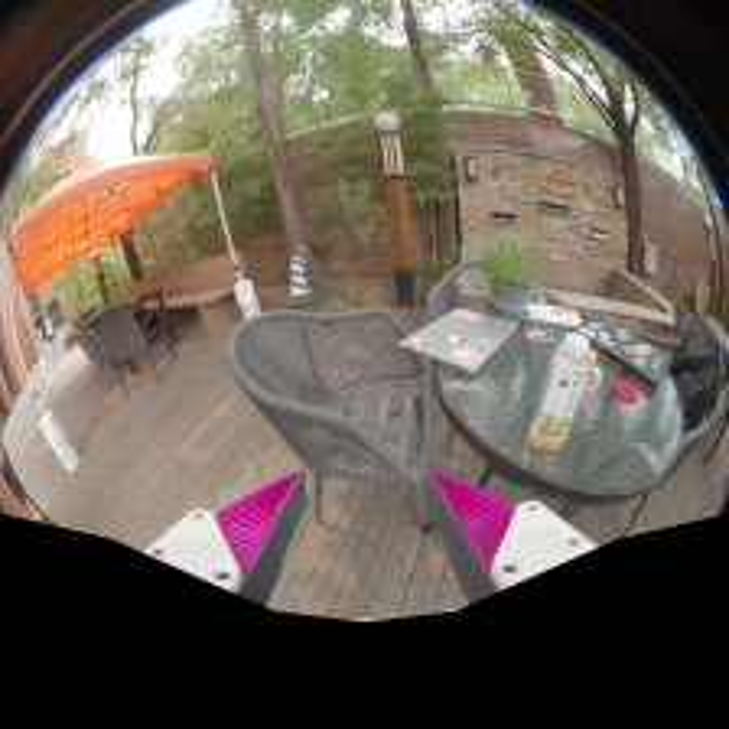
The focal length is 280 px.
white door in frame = no
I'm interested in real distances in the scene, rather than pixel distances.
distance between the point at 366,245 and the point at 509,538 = 3.48 metres
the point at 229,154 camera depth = 2.64 metres
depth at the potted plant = 0.78 metres
